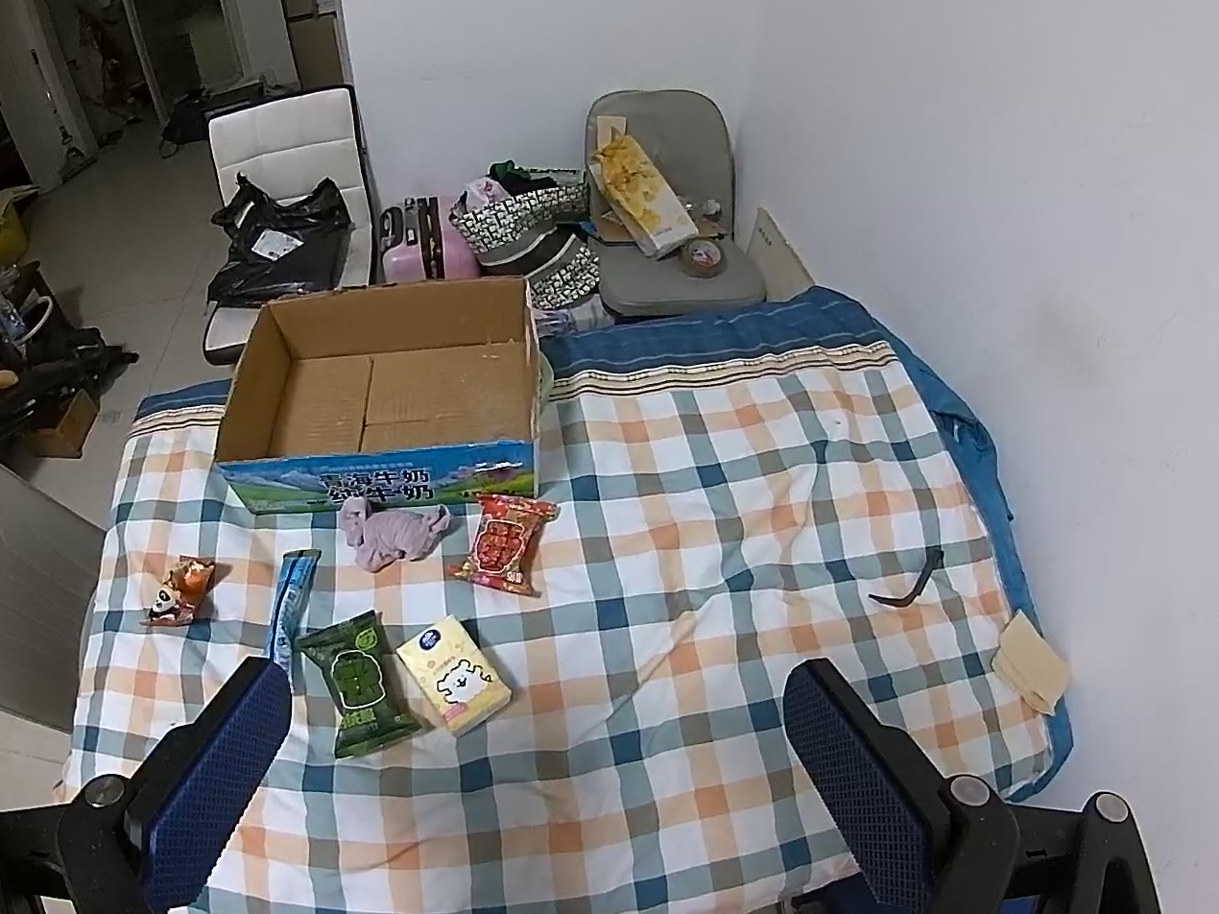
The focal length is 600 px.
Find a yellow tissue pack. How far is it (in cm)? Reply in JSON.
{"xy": [453, 672], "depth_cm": 49.8}
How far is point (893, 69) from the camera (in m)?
0.640
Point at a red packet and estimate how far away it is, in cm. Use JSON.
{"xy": [506, 549], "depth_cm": 58.6}
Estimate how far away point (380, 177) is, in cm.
136.7
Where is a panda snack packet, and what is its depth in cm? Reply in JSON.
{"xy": [182, 592], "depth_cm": 53.1}
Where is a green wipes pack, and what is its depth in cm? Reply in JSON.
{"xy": [355, 677], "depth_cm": 49.8}
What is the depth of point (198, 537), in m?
0.603
